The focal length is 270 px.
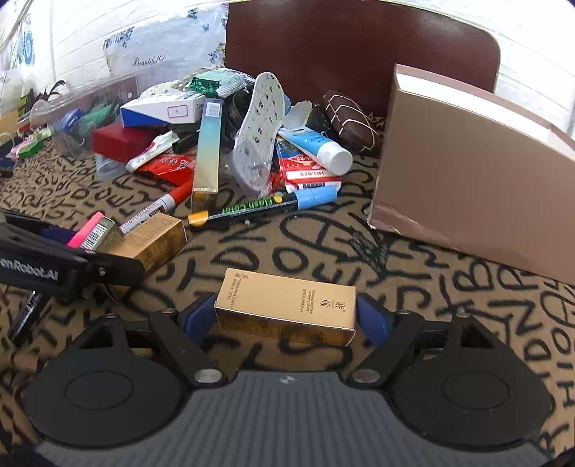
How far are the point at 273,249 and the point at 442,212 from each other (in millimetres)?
138

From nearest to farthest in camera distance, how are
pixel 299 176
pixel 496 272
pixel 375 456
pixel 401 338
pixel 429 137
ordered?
pixel 375 456
pixel 401 338
pixel 429 137
pixel 496 272
pixel 299 176

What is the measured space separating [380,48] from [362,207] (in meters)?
0.29

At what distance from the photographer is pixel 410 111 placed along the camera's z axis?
14.7 cm

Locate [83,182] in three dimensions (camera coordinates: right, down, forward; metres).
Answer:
(-0.294, -0.075, 0.294)

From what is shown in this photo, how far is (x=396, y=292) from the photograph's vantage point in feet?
0.59

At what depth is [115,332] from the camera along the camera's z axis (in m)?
0.07

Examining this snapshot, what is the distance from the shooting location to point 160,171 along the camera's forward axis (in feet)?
0.89

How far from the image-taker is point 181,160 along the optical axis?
279 millimetres

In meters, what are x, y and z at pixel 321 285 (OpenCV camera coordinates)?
(0.017, 0.026, 0.137)

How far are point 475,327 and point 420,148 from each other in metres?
0.13

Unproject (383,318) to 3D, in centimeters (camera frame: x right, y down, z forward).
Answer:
(3.8, 3.4, 10.0)

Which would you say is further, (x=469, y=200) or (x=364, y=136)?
(x=364, y=136)

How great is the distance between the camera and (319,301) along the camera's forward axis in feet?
0.43

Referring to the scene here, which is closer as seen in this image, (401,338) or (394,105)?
(401,338)

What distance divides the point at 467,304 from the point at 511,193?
3.59 inches

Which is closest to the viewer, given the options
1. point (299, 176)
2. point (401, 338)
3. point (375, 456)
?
point (375, 456)

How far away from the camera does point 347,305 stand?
128mm

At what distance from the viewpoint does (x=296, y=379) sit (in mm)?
56

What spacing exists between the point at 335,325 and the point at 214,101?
27.6cm

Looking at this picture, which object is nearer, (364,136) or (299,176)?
(299,176)

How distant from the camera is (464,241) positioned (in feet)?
0.64

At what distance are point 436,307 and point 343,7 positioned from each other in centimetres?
44.2
